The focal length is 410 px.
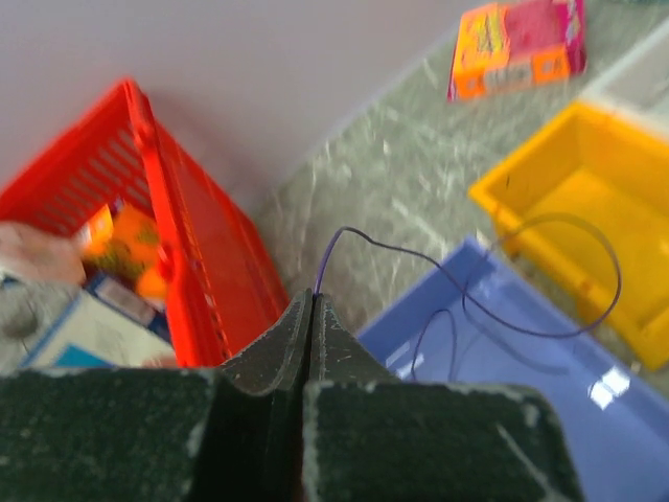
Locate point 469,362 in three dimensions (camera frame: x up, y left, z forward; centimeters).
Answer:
(-9.6, -12.1, 36.0)

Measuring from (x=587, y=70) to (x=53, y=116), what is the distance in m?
0.577

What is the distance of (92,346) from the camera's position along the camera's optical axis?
0.288m

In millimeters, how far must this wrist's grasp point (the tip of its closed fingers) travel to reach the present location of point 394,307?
208

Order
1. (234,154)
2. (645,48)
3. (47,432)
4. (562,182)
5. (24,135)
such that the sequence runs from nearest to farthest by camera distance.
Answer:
(47,432)
(645,48)
(562,182)
(24,135)
(234,154)

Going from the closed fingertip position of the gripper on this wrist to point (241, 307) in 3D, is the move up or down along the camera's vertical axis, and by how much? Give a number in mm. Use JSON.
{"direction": "down", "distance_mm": 24}

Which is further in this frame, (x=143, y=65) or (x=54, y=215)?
(x=54, y=215)

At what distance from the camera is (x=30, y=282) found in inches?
15.06

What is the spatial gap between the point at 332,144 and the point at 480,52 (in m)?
0.222

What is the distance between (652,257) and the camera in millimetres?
328

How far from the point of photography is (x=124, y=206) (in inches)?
19.21

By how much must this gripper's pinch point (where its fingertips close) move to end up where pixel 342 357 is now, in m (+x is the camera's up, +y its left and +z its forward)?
(-0.004, -0.008, -0.063)

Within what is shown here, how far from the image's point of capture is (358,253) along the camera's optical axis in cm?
48.1

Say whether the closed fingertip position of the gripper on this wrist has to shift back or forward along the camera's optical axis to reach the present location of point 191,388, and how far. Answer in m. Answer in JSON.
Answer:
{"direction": "back", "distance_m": 0.116}

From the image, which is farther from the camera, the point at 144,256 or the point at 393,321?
the point at 144,256

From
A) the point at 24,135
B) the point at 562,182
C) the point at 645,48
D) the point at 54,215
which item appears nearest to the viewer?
the point at 645,48

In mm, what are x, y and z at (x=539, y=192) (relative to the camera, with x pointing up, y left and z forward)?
(58, -198, 389)

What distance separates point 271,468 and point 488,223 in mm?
398

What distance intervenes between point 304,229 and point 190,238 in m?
0.254

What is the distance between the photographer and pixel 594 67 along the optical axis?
0.436 meters

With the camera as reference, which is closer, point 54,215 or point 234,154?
point 54,215

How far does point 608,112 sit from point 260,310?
1.073ft

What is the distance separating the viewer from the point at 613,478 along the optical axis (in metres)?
0.279

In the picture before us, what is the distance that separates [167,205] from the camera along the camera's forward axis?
28.4 centimetres

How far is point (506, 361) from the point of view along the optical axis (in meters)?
0.346

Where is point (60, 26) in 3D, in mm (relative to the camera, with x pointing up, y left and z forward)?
(217, 261, 387)

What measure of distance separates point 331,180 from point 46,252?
34.4 cm
